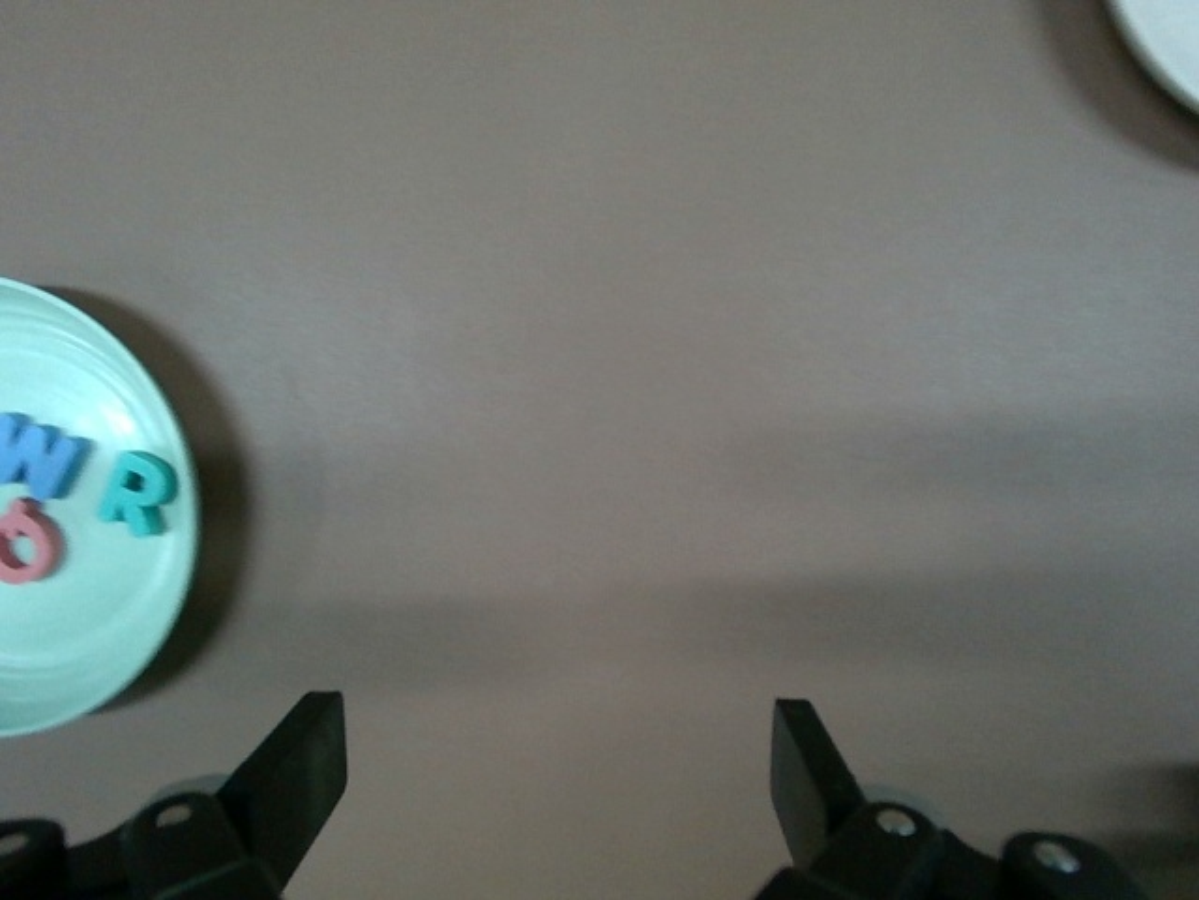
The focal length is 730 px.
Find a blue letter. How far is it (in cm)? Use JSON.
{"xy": [40, 458], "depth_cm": 31.8}
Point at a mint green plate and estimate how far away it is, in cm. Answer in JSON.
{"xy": [81, 629], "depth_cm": 32.7}
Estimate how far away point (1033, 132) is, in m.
0.300
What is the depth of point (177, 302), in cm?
32.2
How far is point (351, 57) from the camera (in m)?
0.311
